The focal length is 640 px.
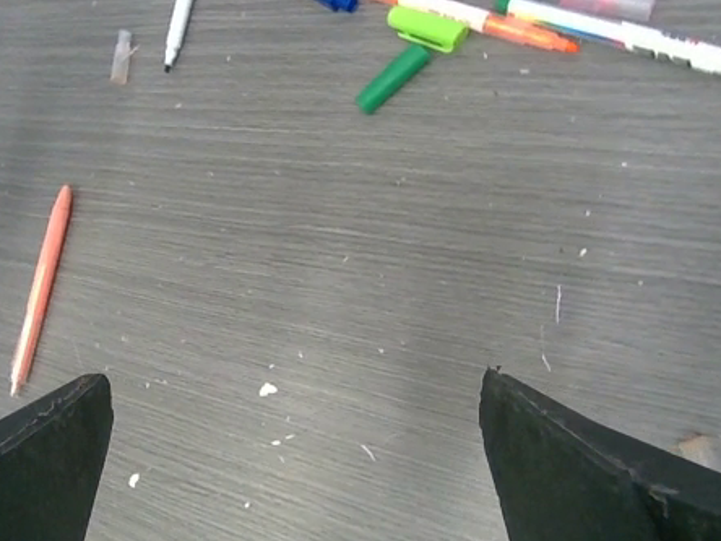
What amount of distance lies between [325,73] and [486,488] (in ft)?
0.751

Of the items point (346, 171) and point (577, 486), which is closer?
point (577, 486)

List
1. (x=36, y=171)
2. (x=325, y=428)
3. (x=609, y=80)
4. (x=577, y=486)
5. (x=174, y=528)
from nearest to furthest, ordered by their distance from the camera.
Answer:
(x=577, y=486) → (x=609, y=80) → (x=325, y=428) → (x=174, y=528) → (x=36, y=171)

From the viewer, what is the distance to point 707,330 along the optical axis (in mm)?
270

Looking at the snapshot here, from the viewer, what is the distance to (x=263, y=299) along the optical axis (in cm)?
34.9

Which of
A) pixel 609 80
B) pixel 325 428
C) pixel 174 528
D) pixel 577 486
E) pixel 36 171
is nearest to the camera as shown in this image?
pixel 577 486

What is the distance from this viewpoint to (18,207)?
43.3 centimetres

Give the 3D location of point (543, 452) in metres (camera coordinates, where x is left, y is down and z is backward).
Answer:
(-0.031, 0.031, -0.111)

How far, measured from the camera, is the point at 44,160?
0.429 m

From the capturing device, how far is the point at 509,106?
0.314m

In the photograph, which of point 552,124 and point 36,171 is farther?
point 36,171

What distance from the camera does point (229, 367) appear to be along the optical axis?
0.350 m

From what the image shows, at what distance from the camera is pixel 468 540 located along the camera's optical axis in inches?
11.44

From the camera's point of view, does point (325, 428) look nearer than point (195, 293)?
Yes

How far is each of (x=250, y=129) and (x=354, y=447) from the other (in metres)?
0.187

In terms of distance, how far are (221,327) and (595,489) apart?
11.28 inches

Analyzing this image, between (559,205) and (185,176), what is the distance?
213mm

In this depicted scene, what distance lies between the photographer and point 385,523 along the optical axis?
0.305 metres

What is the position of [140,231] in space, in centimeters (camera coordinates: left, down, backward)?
(13.7, -2.4, -38.8)

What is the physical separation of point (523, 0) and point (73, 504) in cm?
28.8

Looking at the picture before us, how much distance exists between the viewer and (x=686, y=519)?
0.072 meters

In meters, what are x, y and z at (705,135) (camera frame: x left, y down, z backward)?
(-0.142, -0.056, -0.281)

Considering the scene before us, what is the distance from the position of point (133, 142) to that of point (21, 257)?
119 millimetres
